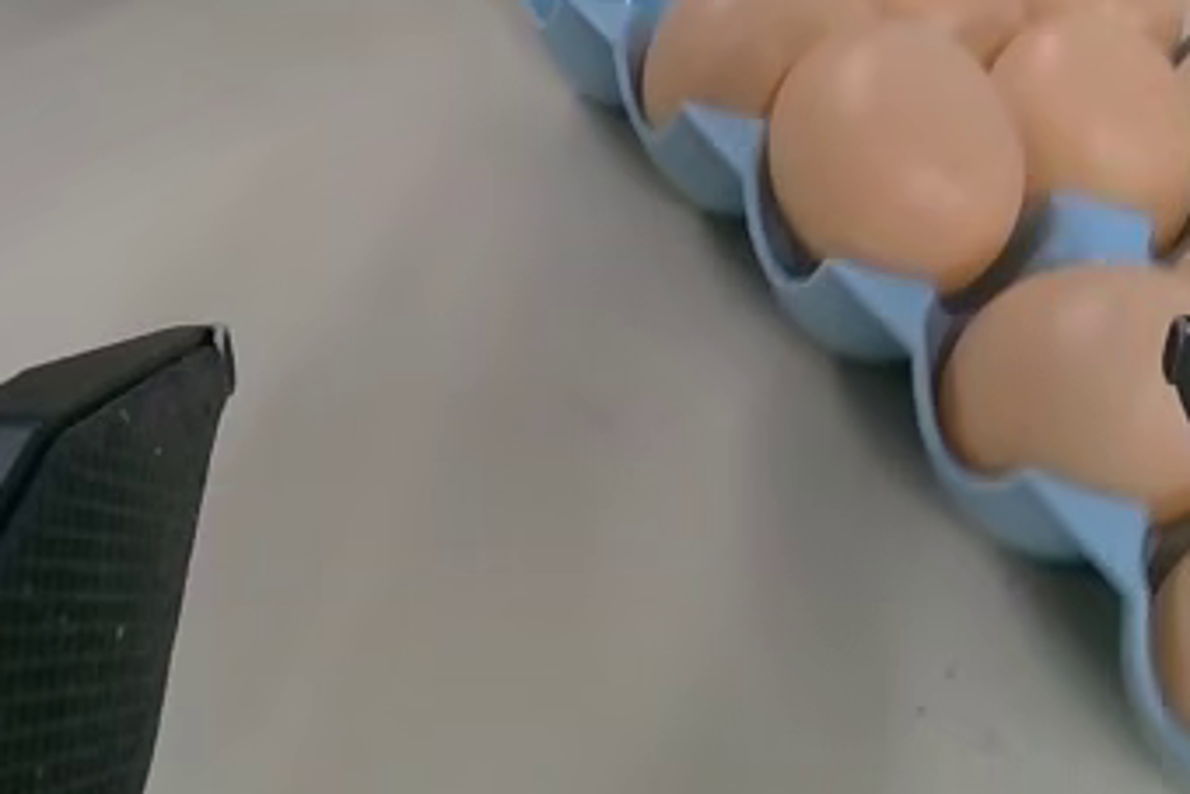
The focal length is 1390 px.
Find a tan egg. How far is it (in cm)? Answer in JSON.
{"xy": [894, 155], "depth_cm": 22.2}
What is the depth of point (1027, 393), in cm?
19.9
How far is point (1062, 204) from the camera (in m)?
0.24
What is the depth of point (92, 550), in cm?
7.6
